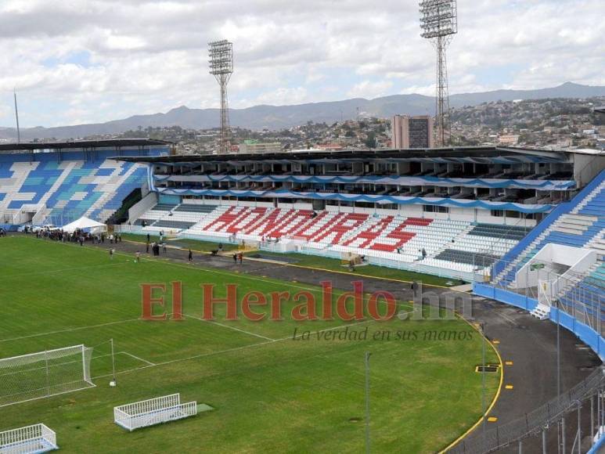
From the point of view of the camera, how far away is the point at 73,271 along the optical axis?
51.5 m

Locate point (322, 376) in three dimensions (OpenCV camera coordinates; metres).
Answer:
(0.74, 5.48, 26.38)

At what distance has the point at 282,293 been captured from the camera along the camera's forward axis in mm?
41719

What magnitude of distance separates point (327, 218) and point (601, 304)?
115 ft

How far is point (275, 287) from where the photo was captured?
43656 millimetres

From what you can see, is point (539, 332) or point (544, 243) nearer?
point (539, 332)

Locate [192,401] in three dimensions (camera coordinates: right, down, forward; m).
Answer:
(-3.68, 5.81, 24.06)

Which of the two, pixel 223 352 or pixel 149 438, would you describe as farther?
pixel 223 352

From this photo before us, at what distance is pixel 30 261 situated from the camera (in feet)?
184

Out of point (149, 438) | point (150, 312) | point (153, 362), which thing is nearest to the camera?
point (149, 438)

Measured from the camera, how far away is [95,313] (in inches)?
1484

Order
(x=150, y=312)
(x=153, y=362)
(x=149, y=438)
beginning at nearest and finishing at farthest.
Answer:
(x=149, y=438)
(x=153, y=362)
(x=150, y=312)

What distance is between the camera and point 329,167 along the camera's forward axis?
2650 inches

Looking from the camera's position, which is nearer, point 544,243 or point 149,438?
point 149,438

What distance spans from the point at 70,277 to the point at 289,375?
26985 millimetres

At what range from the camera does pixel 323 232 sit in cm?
6031

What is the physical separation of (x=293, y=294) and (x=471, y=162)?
19.6m

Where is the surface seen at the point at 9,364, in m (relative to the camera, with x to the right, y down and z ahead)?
(-11.01, 5.15, 27.06)

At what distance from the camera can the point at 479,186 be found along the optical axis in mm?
51500

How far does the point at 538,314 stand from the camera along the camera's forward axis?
3456 cm

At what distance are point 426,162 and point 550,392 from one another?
116ft

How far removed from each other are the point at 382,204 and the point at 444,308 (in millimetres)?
23489

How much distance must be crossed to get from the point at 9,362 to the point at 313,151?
43.1m
